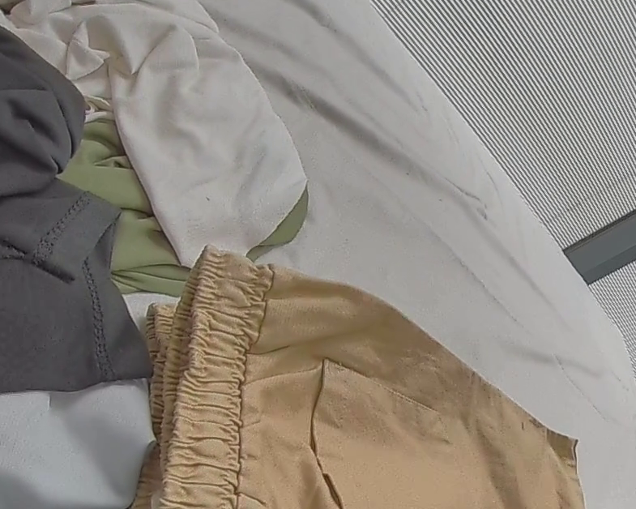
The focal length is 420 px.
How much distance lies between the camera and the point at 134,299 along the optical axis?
22.2 centimetres

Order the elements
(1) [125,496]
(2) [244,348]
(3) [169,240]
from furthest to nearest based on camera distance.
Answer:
(3) [169,240] > (2) [244,348] > (1) [125,496]

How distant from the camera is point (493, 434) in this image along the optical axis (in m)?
0.322

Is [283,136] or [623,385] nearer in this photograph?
[283,136]

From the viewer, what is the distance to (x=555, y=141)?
1132 millimetres

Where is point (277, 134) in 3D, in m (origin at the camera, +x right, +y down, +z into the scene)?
(-0.032, -0.089, 0.329)

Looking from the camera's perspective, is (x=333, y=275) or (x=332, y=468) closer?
(x=332, y=468)

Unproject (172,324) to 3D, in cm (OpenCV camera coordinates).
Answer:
(-6.2, 2.7, 18.3)

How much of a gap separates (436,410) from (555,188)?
1194 mm

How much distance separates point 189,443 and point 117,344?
0.187ft

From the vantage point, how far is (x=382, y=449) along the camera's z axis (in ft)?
0.748

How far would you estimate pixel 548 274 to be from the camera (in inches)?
33.13

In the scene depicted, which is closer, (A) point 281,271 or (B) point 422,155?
(A) point 281,271

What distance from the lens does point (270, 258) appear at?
1.006ft

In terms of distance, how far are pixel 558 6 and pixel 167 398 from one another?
123.0cm

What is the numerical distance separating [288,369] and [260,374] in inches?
0.85

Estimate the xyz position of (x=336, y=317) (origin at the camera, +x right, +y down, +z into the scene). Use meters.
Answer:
(0.009, 0.032, 0.222)

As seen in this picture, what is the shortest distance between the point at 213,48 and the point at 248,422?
0.247 metres

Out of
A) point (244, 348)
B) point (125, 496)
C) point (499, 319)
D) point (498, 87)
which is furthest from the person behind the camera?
point (498, 87)

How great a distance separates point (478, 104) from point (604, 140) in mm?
415

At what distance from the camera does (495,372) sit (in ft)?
1.353

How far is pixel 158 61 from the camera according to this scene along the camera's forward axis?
0.254 meters

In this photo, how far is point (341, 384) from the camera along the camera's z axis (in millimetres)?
229
